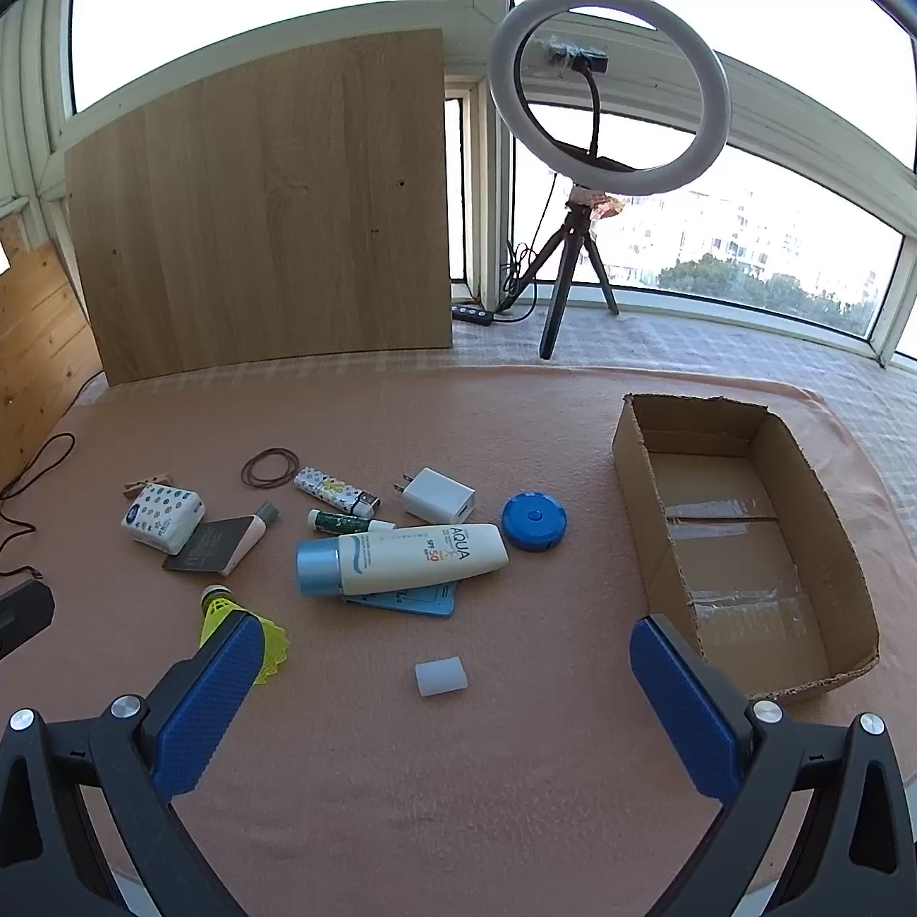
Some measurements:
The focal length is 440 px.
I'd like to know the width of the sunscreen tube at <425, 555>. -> 1.6 inches
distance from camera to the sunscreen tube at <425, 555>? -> 11.2 inches
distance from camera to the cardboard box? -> 11.7 inches
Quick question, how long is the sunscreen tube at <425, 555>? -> 5.6 inches
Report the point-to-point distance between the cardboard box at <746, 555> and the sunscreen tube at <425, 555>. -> 10.4 inches
